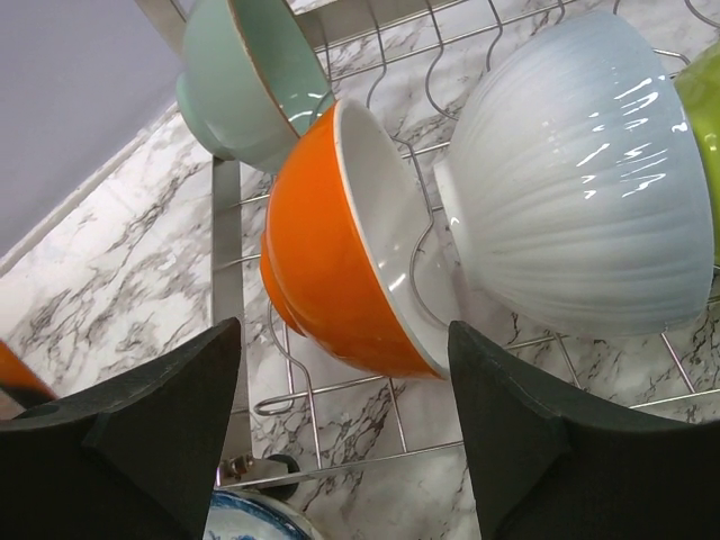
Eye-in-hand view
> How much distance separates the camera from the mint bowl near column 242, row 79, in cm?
19.7cm
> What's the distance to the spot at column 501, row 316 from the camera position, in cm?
25.0cm
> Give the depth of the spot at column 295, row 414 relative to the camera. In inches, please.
10.1in
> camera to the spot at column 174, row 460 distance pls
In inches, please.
3.9in
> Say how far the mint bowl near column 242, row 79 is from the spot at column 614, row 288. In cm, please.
17.2cm
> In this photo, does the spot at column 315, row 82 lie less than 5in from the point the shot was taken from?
no
